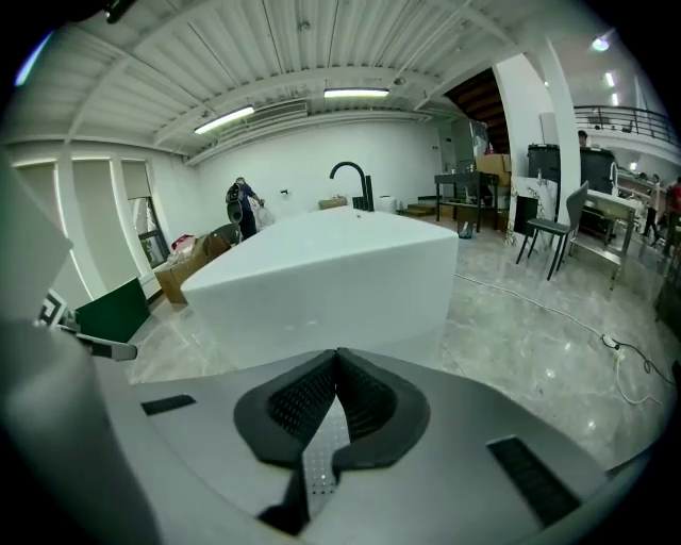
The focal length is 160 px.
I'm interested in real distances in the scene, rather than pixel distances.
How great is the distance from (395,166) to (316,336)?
4.710m

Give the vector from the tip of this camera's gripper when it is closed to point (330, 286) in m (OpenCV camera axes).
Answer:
(-0.009, -0.019, 0.218)

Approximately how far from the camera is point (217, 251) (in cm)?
161.9

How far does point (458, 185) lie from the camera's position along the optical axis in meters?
2.492

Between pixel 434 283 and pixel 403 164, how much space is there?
4.692 m

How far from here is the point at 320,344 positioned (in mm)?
396

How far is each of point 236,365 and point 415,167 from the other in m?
5.236

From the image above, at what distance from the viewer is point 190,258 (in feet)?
5.018

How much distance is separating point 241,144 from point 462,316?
5082mm

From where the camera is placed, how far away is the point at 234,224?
180.0 centimetres

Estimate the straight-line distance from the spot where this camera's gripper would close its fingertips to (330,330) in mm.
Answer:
285

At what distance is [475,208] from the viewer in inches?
76.26

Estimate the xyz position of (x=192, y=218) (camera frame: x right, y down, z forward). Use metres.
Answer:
(-3.479, -1.232, 2.926)

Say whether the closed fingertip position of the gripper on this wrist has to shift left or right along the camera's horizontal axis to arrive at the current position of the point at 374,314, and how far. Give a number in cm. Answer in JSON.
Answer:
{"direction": "right", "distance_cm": 9.3}

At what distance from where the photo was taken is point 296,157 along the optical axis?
335.3cm

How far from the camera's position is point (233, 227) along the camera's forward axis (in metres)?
1.770

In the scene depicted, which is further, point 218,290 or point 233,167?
point 233,167

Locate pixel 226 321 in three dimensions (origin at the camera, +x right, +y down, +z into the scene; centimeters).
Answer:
(-27.6, 12.7, 33.7)

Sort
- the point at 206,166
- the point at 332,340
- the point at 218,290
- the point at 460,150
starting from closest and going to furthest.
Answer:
the point at 218,290, the point at 332,340, the point at 460,150, the point at 206,166

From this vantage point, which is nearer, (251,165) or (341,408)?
(341,408)

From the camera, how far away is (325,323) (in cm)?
36.3

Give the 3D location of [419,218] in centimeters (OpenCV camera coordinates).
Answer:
(178.5, -113.2, 319.3)

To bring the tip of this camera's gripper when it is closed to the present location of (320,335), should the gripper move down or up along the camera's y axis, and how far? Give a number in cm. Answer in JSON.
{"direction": "down", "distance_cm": 11.0}

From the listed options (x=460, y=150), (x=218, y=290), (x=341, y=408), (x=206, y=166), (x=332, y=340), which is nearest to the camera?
(x=218, y=290)

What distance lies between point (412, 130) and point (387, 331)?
17.470 ft

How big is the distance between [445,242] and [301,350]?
1.471ft

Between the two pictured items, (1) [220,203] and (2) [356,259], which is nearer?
(2) [356,259]
